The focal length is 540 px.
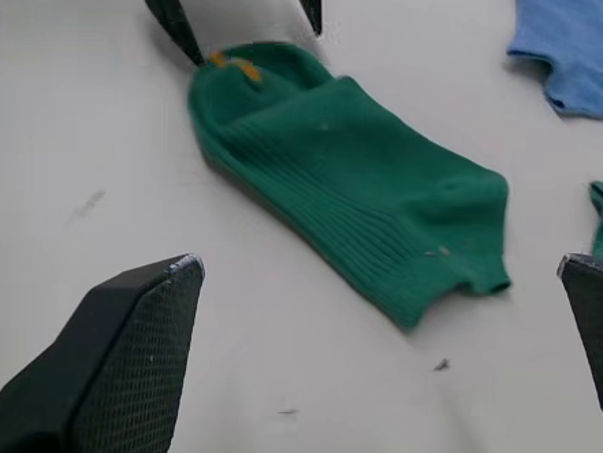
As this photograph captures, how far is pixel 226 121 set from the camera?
255 millimetres

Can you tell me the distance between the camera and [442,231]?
23.8 cm

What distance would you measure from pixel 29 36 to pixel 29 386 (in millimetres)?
265

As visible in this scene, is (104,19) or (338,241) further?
(104,19)

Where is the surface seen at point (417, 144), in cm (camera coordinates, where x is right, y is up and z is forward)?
(5.8, 4.1, 26.0)

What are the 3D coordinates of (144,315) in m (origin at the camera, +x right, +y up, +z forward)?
(-0.022, -0.012, 0.077)

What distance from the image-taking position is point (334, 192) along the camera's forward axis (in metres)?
0.240

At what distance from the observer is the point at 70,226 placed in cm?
21.7

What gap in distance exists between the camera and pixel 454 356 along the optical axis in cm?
20.4

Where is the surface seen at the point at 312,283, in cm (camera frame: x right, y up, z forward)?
(0.5, -2.3, 21.4)

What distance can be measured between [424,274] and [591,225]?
10.2 centimetres

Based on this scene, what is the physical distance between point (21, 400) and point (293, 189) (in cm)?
17.7

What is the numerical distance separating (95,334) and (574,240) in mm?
238

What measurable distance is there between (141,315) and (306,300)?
13.7 cm

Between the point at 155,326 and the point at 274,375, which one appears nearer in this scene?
the point at 155,326

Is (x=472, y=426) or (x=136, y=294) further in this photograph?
(x=472, y=426)

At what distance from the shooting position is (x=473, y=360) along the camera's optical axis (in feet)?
0.670

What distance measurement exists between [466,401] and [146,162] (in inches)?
6.49

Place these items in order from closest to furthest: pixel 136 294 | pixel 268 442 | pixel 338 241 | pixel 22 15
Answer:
1. pixel 136 294
2. pixel 268 442
3. pixel 338 241
4. pixel 22 15

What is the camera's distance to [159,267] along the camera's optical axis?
0.306ft

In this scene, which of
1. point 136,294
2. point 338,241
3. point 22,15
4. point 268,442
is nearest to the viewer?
point 136,294

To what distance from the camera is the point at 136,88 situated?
0.869 feet

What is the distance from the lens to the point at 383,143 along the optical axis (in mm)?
257
